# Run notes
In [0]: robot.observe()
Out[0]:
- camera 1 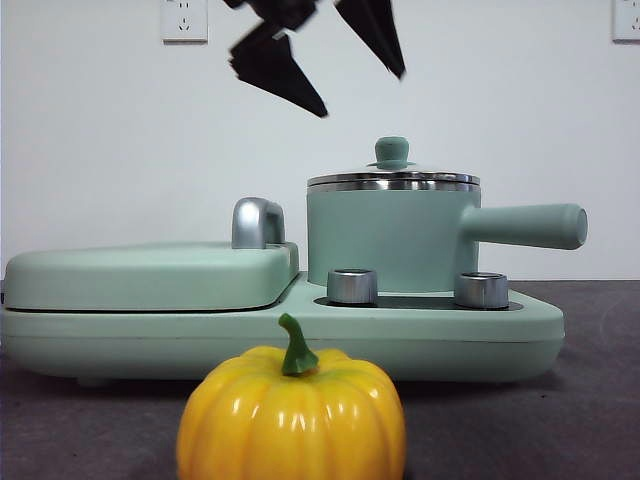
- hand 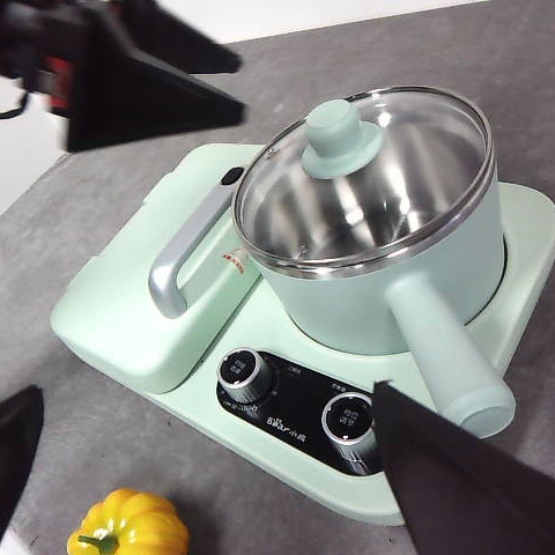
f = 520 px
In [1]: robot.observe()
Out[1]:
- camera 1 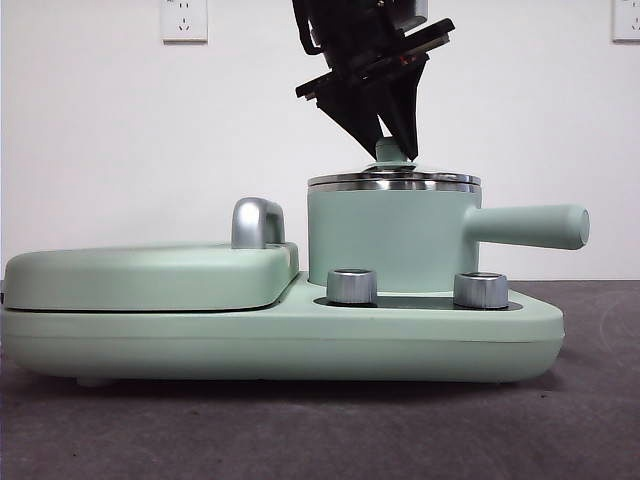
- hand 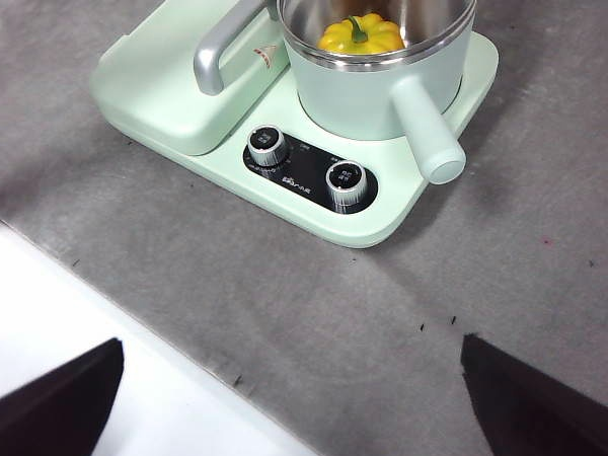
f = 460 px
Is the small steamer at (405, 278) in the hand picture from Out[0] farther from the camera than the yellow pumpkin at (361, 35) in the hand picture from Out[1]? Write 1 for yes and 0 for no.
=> 0
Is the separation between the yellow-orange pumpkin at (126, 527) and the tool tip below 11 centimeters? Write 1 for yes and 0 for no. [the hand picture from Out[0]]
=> 0
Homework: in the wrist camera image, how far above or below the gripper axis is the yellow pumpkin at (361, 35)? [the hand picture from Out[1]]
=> 9.4 centimeters up
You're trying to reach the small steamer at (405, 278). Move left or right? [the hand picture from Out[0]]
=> Right
